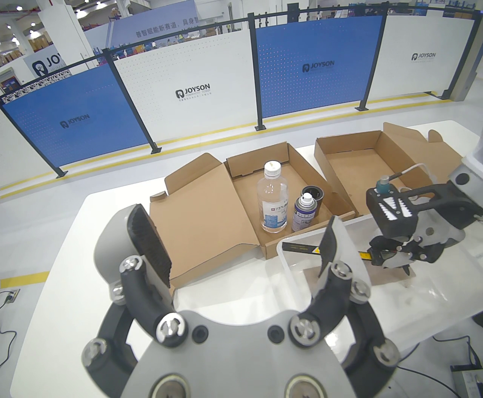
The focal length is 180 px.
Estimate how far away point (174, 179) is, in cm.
55.8
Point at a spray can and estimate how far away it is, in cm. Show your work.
Position in the image: (306, 205)
Edges: (294, 211), (314, 213)
Span in pixels = sqrt((314 - 294)^2 + (213 - 211)^2) = 20 px
Physical span ≈ 4.1 cm
Distance = focal length * physical span / span in pixels = 180 * 4.1 / 20 = 36.9 cm
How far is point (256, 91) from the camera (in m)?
2.161
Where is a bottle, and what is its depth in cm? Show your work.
Position in the image: (272, 188)
Edges: (258, 198), (288, 195)
Span in pixels = sqrt((288 - 258)^2 + (198 - 195)^2) = 30 px
Physical span ≈ 6.1 cm
Distance = focal length * physical span / span in pixels = 180 * 6.1 / 30 = 36.6 cm
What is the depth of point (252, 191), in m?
0.549
